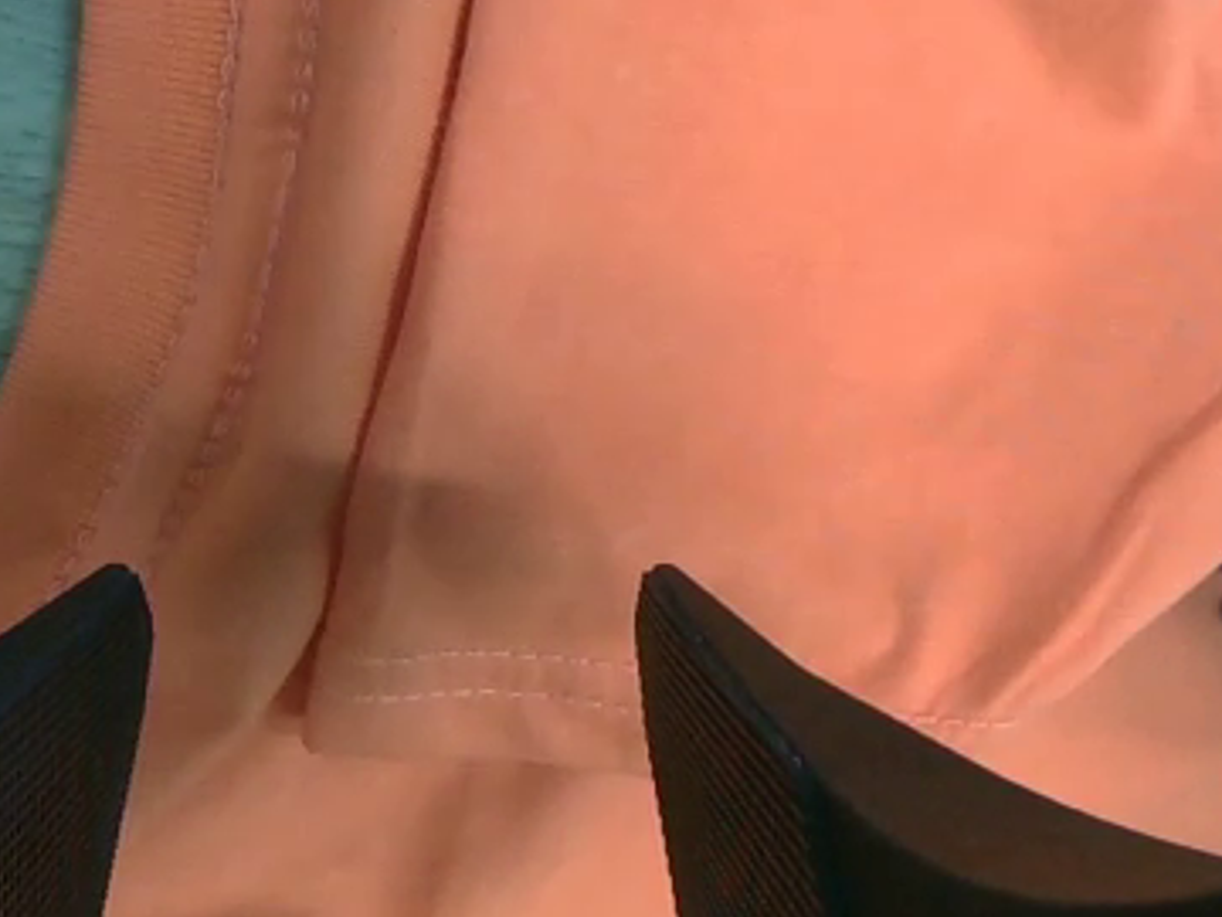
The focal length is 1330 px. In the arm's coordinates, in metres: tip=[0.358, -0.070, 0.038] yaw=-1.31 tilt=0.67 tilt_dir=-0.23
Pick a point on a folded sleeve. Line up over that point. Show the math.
Folded sleeve: pixel (466, 687)
Where the gripper would land: (344, 526)
Error right in the picture ≈ 0.015 m
Error up in the picture ≈ -0.024 m
Picture right, in the arm's axes = (cos(yaw), sin(yaw)) = (cos(-1.31), sin(-1.31)) = (0.258, -0.966)
Picture up, in the arm's axes = (-sin(yaw), cos(yaw)) = (0.966, 0.258)
Move = error right · picture right + error up · picture up = 0.015 · (0.258, -0.966) + (-0.024) · (0.966, 0.258) = (-0.019, -0.021) m
New position = tip + move = (0.358, -0.070) + (-0.019, -0.021) = (0.339, -0.091) m
Distance to move = √((-0.019)² + (-0.021)²) = 0.028 m
Lined up already (within 0.02 m)? 0.028 ≥ 0.02, so no
